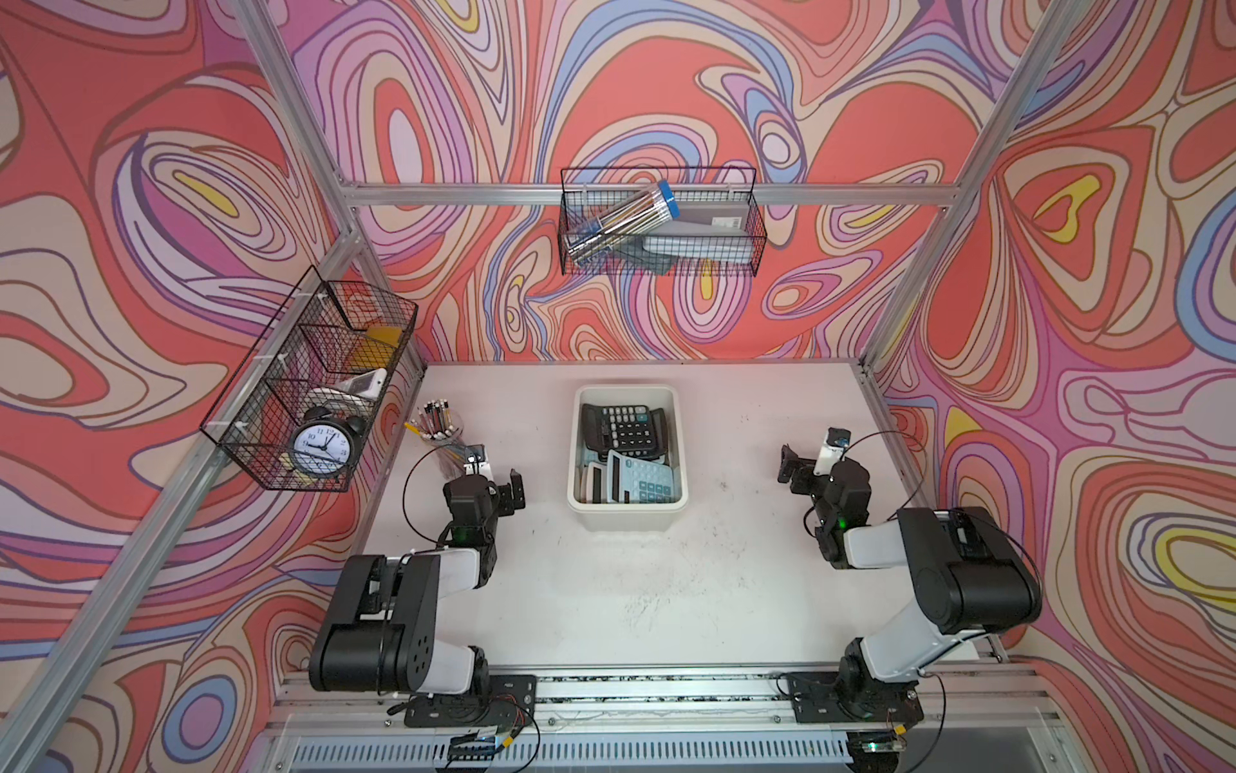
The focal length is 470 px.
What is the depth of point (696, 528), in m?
0.939
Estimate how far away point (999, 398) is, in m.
0.835
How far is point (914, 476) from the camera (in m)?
1.065
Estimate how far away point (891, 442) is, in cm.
109.7
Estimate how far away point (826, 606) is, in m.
0.851
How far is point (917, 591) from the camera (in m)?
0.514
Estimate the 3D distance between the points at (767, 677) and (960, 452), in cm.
58.3
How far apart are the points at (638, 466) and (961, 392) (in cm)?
65.0
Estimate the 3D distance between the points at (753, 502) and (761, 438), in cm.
21.9
